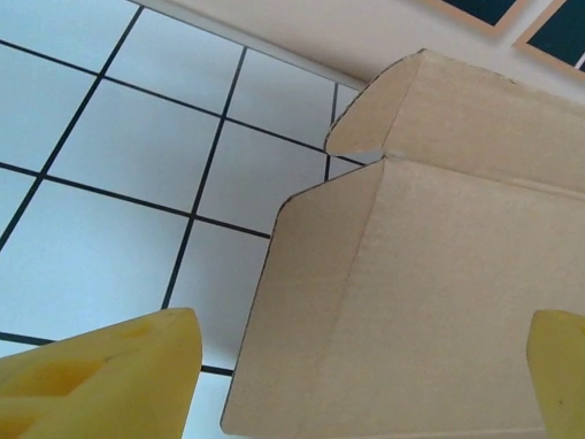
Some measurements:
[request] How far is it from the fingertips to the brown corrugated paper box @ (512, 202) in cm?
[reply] 16.5 cm
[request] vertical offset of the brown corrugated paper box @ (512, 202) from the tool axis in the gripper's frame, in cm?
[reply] 5.1 cm down
